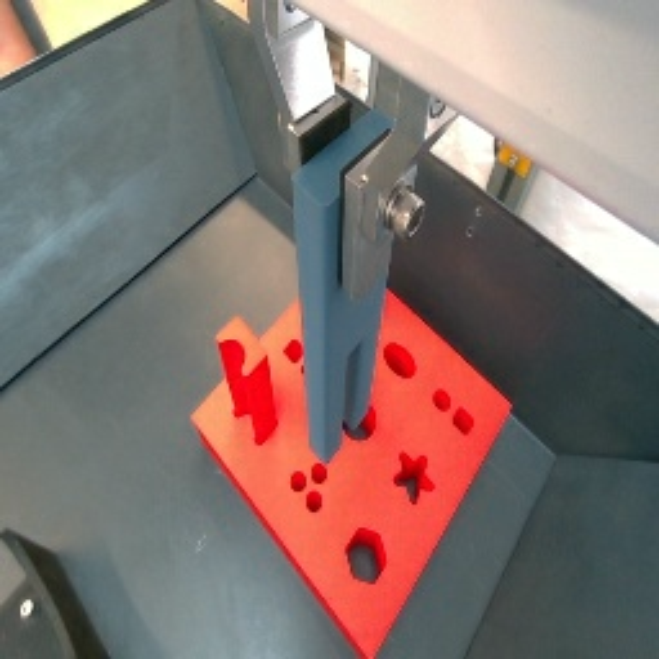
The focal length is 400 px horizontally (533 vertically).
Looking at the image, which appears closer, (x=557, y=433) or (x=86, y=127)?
(x=557, y=433)

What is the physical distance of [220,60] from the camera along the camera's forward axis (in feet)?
1.853

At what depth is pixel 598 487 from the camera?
0.380m

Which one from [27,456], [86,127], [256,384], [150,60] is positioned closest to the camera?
[256,384]

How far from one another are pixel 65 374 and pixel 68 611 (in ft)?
0.681

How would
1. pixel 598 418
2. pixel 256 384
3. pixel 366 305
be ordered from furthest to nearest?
pixel 598 418, pixel 256 384, pixel 366 305

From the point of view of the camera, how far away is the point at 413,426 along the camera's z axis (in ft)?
1.291

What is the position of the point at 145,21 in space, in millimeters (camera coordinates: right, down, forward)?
(-226, -295, 509)

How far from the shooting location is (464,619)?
1.210 feet

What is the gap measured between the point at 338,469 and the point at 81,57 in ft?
1.537

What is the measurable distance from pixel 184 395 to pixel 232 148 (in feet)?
0.935

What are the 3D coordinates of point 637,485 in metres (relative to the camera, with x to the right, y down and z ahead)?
(0.284, 0.106, 0.359)

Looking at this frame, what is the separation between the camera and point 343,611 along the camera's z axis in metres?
0.325

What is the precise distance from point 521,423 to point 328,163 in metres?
0.407

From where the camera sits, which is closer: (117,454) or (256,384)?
(256,384)

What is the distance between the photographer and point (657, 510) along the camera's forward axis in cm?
33.5

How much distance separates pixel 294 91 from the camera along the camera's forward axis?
125mm

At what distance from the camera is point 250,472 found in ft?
1.218

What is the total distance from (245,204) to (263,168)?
49 mm

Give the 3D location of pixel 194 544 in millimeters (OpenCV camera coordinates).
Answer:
(-125, 158, 390)

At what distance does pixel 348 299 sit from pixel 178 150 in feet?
1.521

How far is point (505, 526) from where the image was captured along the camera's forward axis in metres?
0.404

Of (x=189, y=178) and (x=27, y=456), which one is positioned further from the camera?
(x=189, y=178)
